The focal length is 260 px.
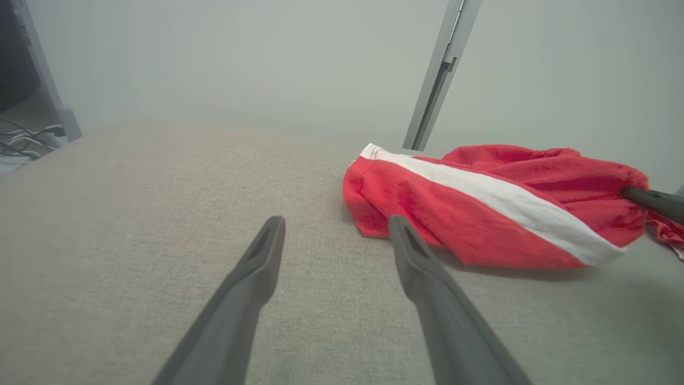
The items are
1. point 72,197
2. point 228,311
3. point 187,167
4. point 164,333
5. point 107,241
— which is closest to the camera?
point 228,311

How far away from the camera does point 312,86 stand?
0.666 meters

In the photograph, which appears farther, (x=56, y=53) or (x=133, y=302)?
(x=56, y=53)

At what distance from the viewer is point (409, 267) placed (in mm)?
82

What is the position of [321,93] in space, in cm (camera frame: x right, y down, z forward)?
(-5.0, -29.0, 67.5)

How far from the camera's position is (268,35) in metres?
0.596

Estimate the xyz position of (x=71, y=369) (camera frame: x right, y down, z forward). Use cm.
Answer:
(-15.0, 9.1, 13.7)

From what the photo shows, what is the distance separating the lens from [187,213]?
236 millimetres

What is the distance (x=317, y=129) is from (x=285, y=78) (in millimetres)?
151

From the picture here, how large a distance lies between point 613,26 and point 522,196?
2.422ft

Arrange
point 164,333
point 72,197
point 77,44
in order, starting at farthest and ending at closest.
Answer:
1. point 77,44
2. point 72,197
3. point 164,333

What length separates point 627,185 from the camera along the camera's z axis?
236mm

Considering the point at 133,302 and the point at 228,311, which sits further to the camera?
the point at 133,302

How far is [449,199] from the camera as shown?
0.741ft

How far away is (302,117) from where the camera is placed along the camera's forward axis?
713 millimetres

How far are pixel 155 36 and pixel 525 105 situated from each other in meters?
0.943

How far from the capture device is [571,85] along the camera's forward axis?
661 mm

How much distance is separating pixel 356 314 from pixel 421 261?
0.400 feet

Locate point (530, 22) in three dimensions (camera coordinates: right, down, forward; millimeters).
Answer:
(439, -424, 581)

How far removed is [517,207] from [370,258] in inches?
5.15

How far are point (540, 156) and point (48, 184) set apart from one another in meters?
0.505

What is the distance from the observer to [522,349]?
18.5cm

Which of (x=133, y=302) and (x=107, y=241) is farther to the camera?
(x=107, y=241)
